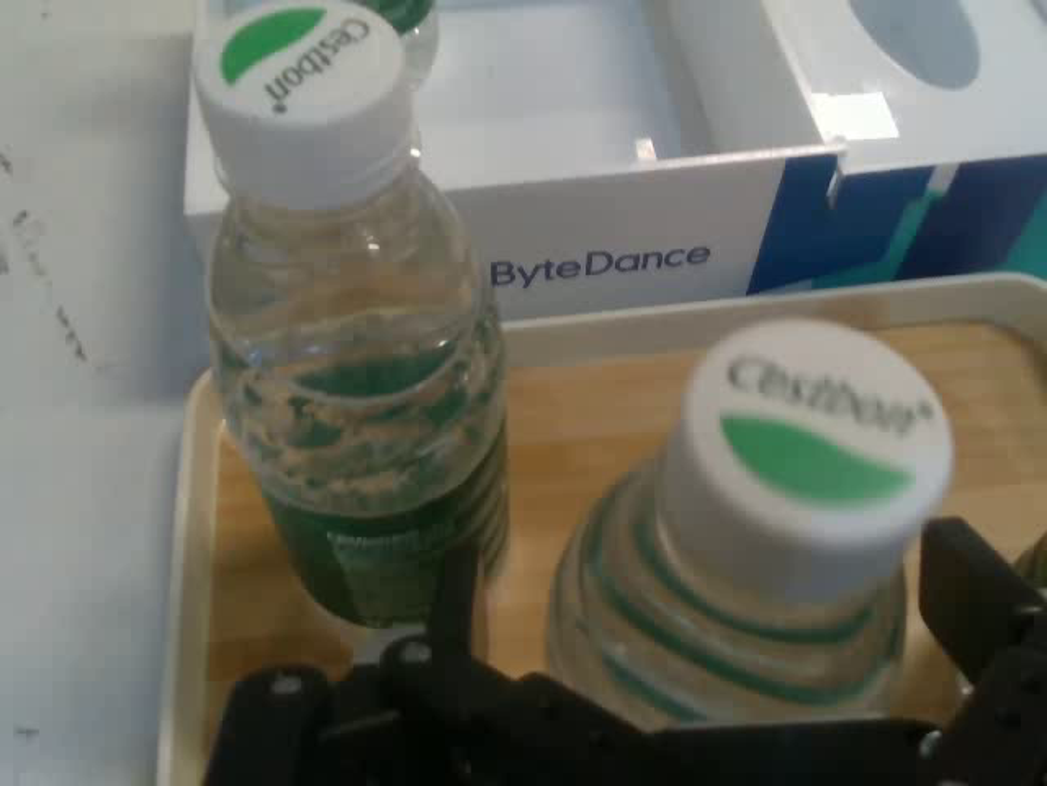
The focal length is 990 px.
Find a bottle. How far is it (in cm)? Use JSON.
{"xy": [357, 356], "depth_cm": 18.2}
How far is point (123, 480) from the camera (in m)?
0.327
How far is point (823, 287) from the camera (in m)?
0.358
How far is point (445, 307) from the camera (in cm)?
18.5
